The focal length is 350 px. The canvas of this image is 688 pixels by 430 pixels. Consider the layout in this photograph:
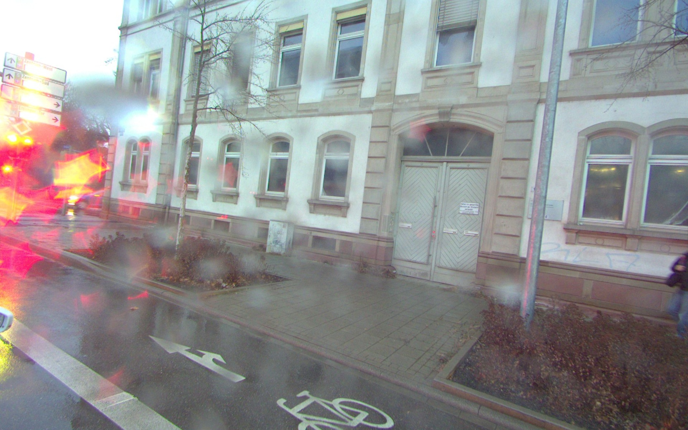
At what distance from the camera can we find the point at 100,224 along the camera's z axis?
1505 centimetres

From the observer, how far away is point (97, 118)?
14.7 meters

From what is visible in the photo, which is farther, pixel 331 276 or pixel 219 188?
pixel 219 188

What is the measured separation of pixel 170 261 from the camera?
24.2ft

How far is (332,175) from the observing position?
11130 mm

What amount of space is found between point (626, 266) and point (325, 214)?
24.5 feet

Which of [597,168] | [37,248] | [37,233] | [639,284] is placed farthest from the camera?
[37,233]

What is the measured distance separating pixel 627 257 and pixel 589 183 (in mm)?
1640

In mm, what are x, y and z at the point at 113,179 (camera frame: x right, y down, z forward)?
(-11568, -2147, 17620)

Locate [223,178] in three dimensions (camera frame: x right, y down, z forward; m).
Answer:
(-4.81, -1.75, 13.86)

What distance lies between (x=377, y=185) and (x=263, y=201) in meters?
4.49

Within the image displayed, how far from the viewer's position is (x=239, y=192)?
13.0 metres

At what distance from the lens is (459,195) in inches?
367

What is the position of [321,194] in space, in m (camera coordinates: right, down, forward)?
(-0.77, -0.92, 11.30)

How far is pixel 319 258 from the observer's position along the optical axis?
35.8ft

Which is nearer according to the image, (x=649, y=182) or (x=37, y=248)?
(x=649, y=182)

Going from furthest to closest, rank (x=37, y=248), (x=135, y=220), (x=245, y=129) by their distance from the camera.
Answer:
(x=135, y=220) > (x=245, y=129) > (x=37, y=248)

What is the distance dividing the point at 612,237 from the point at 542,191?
1.59 metres

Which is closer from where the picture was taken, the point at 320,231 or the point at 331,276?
the point at 331,276

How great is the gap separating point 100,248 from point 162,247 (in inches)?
58.2

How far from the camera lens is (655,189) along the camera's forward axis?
7021 mm

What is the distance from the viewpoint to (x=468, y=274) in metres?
9.07

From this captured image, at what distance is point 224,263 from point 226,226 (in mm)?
6378
